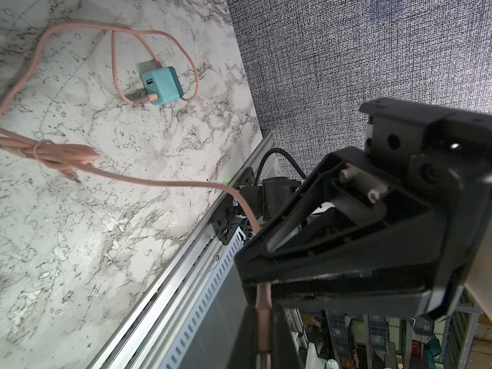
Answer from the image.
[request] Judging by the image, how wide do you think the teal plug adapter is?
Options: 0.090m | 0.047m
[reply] 0.047m
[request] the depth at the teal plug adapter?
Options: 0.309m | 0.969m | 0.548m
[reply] 0.309m
